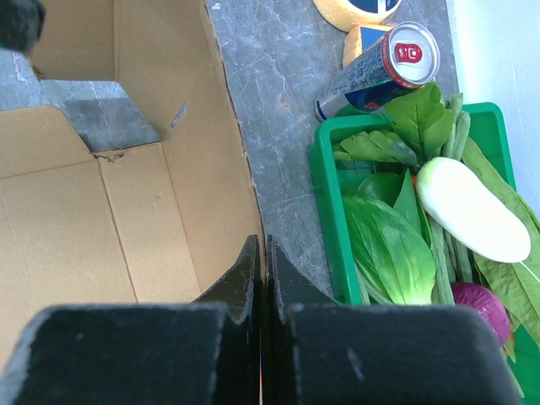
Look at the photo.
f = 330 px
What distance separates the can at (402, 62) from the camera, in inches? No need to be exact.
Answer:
about 10 in
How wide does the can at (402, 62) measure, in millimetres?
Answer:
about 47 mm
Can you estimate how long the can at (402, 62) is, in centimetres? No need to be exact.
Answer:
about 13 cm
